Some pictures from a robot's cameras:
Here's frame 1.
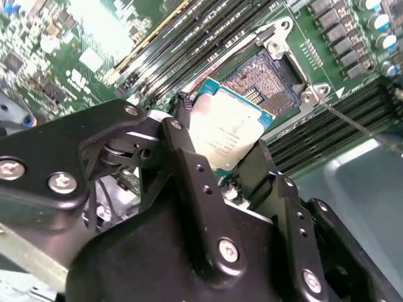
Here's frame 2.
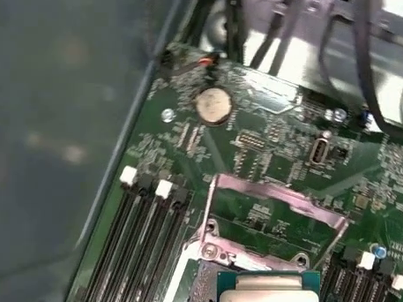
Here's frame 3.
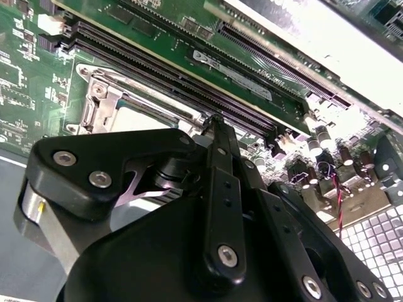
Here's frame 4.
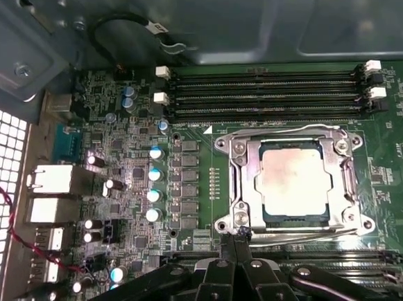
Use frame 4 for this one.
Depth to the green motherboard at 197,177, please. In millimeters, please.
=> about 189 mm
